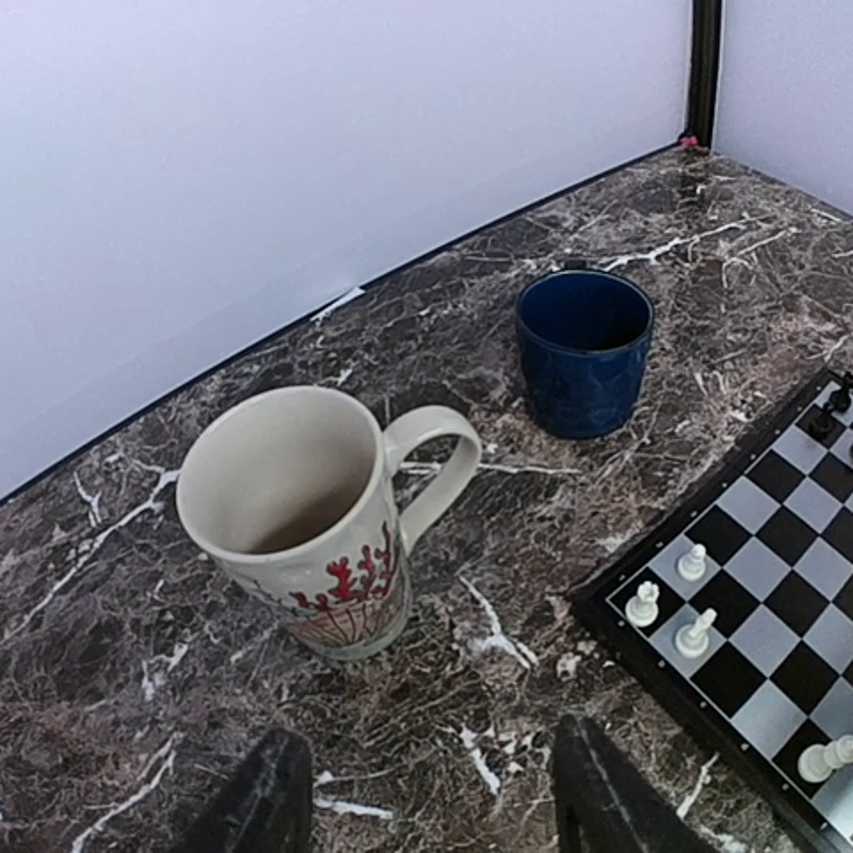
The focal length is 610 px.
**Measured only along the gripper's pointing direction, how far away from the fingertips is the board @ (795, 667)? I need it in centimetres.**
Roughly 12.8 cm.

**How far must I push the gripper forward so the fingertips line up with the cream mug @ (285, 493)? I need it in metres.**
Approx. 0.208 m.

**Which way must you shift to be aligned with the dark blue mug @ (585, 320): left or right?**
Right, judging by the image.

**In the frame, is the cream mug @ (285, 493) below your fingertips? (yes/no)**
No.

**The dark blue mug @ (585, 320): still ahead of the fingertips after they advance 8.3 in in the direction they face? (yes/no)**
yes

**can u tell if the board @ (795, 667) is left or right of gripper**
Confirmed: right.

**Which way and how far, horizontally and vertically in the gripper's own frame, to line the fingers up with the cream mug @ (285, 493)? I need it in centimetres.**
Move the gripper 7.3 cm to the left and 7.0 cm down.

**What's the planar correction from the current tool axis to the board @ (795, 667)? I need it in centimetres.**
Aligning the claw with the board @ (795, 667) in the gripper frame takes 19.6 cm to the right and 13.5 cm down.

